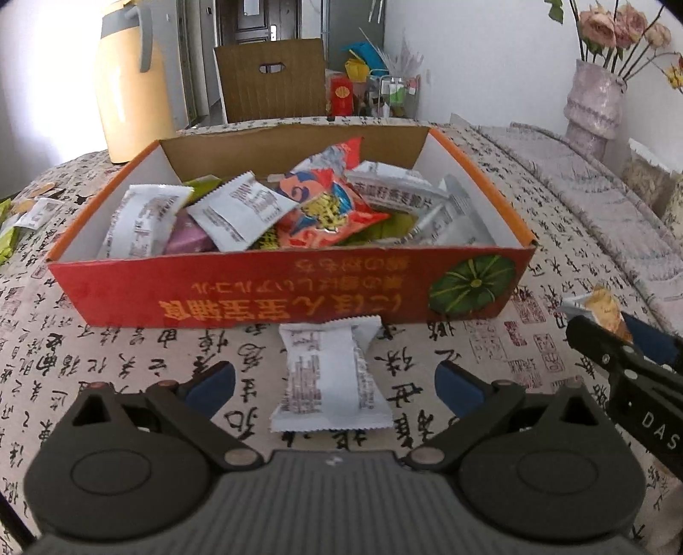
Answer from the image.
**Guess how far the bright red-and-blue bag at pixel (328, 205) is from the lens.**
about 21.2 cm

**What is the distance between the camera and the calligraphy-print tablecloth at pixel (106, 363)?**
about 17.7 cm

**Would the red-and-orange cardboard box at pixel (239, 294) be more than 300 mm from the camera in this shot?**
no

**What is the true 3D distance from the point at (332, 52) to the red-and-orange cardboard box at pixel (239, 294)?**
about 296.2 cm

